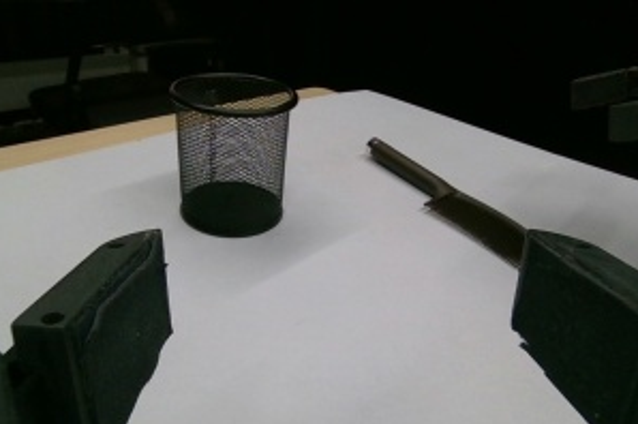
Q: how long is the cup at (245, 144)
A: 12.6 centimeters
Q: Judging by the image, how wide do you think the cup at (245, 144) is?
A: 7.7 centimeters
